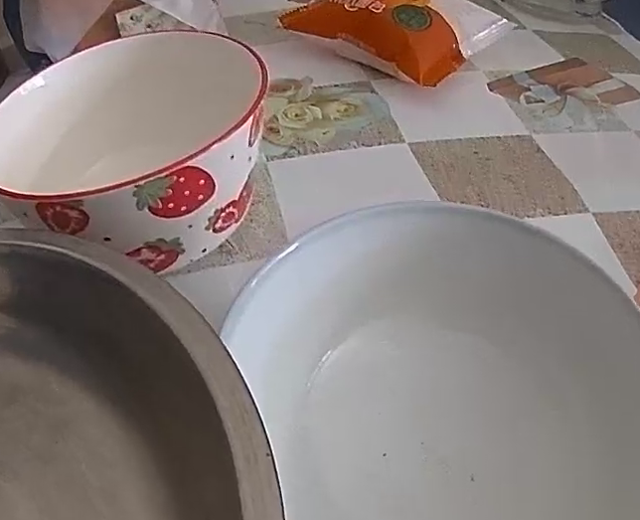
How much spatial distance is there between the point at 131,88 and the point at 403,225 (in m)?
0.15

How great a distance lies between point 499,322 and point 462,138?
13.5cm

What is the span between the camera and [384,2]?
1.037 ft

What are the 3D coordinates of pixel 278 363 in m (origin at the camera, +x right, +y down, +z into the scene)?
(-0.011, 0.026, 0.154)

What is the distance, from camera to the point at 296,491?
5.52 inches

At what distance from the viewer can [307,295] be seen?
6.55 inches

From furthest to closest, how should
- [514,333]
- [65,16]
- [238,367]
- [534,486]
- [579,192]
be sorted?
1. [65,16]
2. [579,192]
3. [514,333]
4. [534,486]
5. [238,367]

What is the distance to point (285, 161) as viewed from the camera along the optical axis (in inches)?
11.01

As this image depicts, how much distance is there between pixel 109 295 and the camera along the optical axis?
15.4 cm

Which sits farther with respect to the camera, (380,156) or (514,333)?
(380,156)

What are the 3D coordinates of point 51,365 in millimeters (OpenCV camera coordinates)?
(-80, 29, 168)

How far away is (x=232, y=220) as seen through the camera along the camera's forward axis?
0.23 metres

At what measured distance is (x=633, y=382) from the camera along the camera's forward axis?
0.469 feet

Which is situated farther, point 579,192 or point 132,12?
point 132,12

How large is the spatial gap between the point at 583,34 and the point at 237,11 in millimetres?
240

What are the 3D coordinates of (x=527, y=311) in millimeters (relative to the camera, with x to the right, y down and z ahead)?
(62, 13, 175)

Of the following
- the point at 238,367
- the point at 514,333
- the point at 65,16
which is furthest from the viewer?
the point at 65,16

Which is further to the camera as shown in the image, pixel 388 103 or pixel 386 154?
pixel 388 103

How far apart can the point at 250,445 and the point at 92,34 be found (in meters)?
0.29

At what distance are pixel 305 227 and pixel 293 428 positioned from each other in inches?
4.35

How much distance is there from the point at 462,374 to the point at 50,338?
125 mm

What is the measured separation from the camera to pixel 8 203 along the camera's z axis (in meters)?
0.19

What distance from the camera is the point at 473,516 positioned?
0.15 metres
